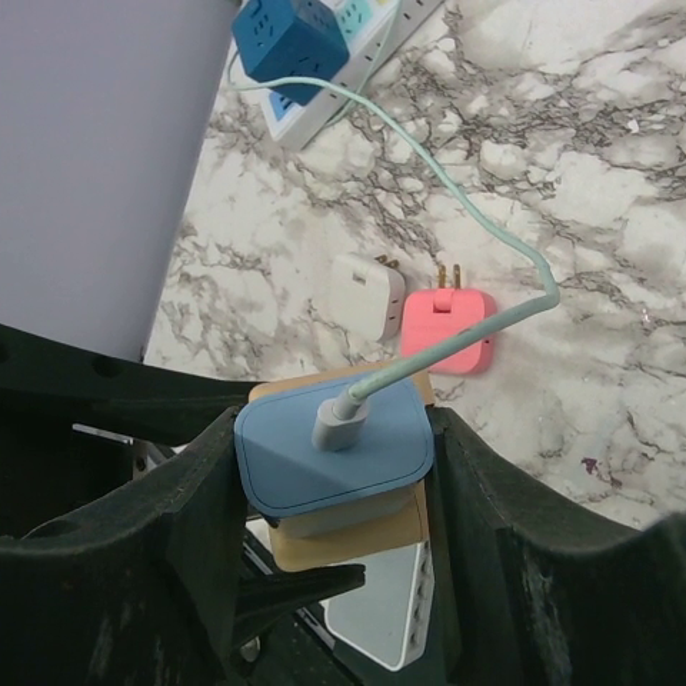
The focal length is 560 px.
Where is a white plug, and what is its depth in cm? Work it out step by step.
Location: (365, 289)
Edges: (360, 334), (372, 259)
Size in the image = sqrt((372 - 360)^2 + (334 - 259)^2) = 76 px
Actual size: about 5.7 cm
Distance from the camera = focal length * actual size / size in the image = 560 * 5.7 / 76 = 42.0 cm
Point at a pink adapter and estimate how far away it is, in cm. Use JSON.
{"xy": [439, 313], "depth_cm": 37.9}
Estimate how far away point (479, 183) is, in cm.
38.5
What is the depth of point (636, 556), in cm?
3.9
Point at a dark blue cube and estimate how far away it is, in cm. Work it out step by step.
Location: (286, 36)
Edges: (236, 42), (343, 37)
Size in the image = sqrt((343 - 236)^2 + (42 - 37)^2) = 107 px
Actual size: about 8.2 cm
Distance from the camera = focal length * actual size / size in the image = 560 * 8.2 / 107 = 42.9 cm
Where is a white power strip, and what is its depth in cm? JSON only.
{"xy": [372, 29], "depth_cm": 42.2}
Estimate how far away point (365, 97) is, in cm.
46.0
